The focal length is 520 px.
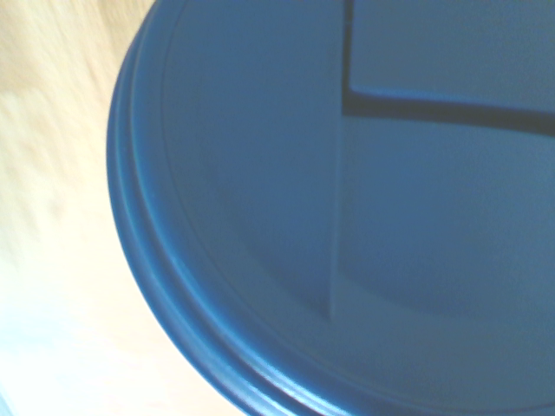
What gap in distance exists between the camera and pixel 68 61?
418mm

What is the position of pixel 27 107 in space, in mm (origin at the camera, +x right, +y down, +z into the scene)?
(-202, -78, 427)

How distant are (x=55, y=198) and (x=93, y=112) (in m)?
0.086

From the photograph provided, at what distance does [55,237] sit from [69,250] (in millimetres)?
16

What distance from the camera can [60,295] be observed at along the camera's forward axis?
0.500 metres

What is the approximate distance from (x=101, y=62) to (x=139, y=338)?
0.269 meters

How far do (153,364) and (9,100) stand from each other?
28.8 centimetres

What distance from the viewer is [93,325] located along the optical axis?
0.516m

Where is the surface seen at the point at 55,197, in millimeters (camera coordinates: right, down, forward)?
(-194, -5, 461)

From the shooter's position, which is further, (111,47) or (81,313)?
(81,313)

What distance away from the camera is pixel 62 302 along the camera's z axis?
1.650ft

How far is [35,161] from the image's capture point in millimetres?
446

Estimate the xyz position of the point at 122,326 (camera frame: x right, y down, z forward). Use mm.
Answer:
(-153, 121, 520)

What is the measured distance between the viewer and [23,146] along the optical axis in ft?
1.444

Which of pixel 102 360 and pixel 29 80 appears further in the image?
pixel 102 360

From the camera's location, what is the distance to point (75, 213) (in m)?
0.469

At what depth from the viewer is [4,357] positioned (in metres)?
0.521

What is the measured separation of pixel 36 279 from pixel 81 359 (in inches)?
3.86

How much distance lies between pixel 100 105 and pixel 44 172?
77 mm

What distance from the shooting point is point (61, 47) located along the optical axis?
0.412m
